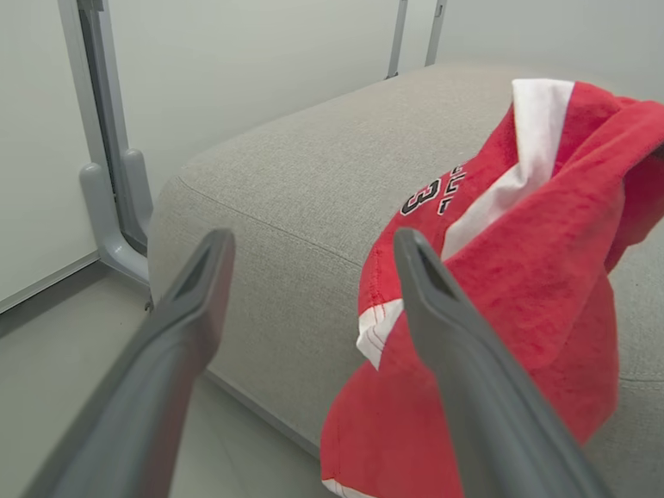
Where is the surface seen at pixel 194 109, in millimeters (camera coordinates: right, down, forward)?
(-270, -274, 802)

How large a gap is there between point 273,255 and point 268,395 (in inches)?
6.79

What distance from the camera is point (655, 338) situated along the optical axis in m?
0.300

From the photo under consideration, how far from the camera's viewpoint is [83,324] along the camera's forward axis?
0.712m

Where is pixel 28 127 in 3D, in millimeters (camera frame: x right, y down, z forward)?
(-426, -171, 564)

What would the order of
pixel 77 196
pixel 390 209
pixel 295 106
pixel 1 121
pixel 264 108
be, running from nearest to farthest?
pixel 390 209, pixel 1 121, pixel 77 196, pixel 264 108, pixel 295 106

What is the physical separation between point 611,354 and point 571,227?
83mm

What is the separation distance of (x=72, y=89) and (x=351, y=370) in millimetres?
570

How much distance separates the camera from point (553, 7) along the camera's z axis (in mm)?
1058

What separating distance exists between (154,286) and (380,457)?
36.6 centimetres

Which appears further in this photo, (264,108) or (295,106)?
(295,106)

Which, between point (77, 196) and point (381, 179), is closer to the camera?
point (381, 179)

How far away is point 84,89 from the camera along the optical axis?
0.609 meters

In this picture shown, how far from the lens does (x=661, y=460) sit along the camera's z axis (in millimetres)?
282

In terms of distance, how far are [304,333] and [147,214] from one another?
1.794ft

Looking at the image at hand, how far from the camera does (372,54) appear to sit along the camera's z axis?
4.216 ft

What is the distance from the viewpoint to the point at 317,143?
0.493m

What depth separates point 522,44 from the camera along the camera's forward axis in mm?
1153

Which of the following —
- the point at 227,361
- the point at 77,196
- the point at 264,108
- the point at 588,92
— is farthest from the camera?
the point at 264,108

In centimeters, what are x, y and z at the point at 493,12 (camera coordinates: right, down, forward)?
(47.2, -68.6, 115.9)

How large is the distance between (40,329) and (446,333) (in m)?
0.805

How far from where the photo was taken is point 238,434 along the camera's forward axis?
1.920 ft

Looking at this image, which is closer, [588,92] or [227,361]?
[588,92]
